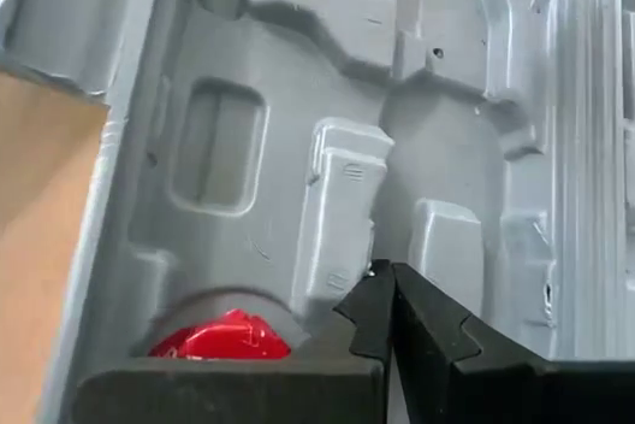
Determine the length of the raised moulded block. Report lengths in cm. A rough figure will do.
Roughly 5 cm.

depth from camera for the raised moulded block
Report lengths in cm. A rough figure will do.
Roughly 10 cm.

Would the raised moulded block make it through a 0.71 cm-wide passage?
No.

